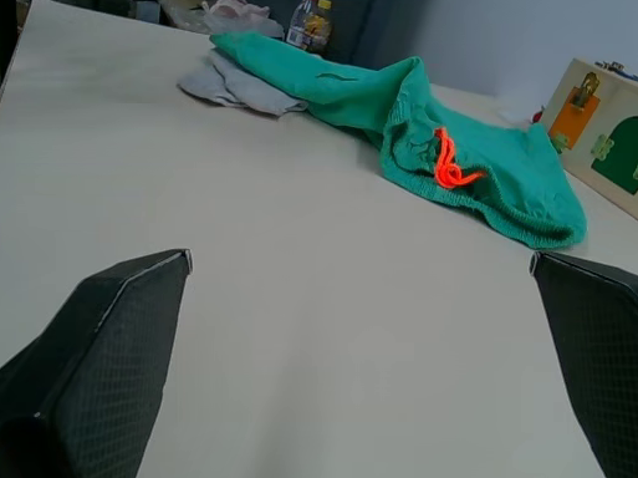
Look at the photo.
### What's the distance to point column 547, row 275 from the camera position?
9.7 centimeters

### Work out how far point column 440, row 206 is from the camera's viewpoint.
42.7 centimeters

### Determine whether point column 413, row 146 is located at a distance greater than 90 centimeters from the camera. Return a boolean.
False

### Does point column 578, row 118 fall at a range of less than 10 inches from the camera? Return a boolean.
False

